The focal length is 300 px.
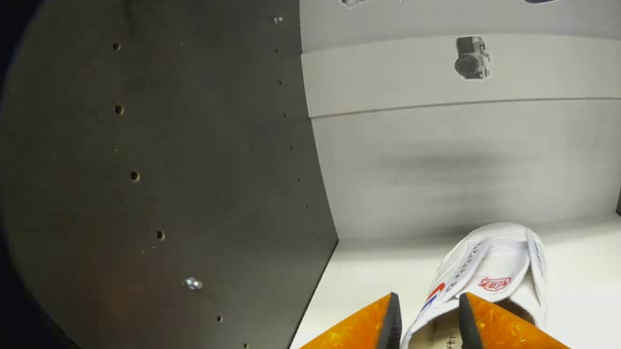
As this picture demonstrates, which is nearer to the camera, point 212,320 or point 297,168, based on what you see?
point 212,320

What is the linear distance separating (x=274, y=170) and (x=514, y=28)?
0.26m

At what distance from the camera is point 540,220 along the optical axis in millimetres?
250

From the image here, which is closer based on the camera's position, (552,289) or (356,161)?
(552,289)

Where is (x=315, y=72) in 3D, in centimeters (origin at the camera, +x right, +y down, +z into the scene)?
(-0.1, -11.3, 28.4)

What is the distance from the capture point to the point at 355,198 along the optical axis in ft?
1.04

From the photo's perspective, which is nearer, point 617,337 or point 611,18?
point 617,337

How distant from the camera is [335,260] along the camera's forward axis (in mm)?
310

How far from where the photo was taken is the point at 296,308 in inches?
8.98

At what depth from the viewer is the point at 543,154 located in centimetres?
22.6

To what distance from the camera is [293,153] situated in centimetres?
26.7

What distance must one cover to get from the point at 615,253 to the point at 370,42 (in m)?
0.33

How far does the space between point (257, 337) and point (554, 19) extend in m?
0.39

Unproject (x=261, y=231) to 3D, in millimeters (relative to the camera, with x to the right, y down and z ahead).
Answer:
(-37, 44, 209)

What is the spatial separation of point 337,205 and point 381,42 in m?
0.20

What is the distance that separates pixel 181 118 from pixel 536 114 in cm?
28.4

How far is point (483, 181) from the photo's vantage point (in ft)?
0.85

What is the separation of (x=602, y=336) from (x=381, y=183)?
254 mm

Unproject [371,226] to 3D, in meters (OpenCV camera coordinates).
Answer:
(0.065, 0.066, 0.323)

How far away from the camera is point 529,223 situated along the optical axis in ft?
0.84

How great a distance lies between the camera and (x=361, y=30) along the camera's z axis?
25.7 cm
